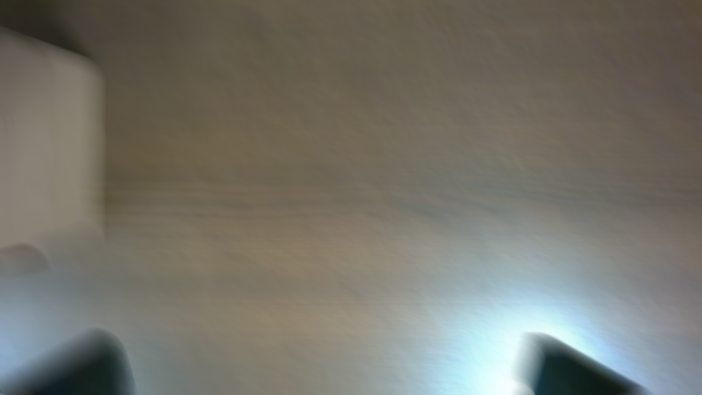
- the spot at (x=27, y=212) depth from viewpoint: 26 centimeters
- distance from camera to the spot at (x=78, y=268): 34 centimeters
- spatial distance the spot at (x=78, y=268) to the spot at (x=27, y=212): 10 centimeters
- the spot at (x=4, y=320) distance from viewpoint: 35 centimeters
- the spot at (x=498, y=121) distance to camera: 33 centimeters
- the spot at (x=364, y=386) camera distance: 35 centimeters
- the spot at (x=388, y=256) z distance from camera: 34 centimeters
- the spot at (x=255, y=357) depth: 35 centimeters
